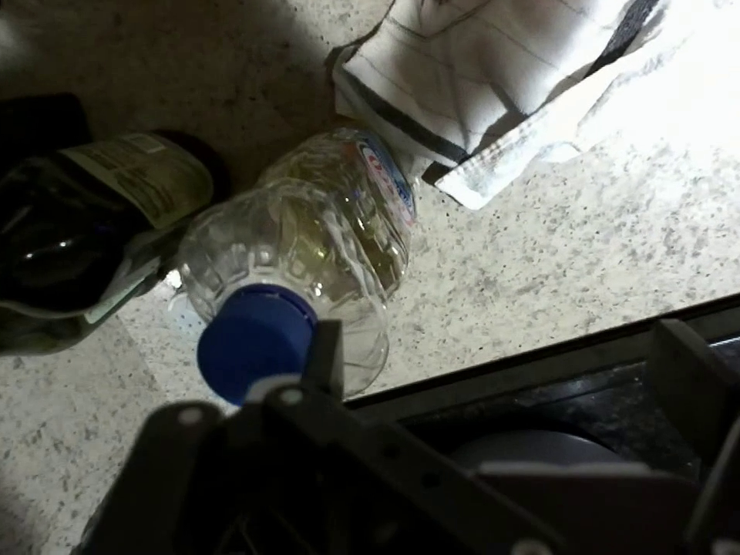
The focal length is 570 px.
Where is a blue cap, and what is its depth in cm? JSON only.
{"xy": [254, 341], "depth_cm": 19.5}
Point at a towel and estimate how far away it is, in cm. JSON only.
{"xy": [484, 82], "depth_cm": 37.3}
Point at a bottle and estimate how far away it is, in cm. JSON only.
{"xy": [292, 255], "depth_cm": 21.9}
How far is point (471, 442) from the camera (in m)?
0.445
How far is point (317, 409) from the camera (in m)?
0.111
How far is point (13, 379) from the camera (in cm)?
40.4
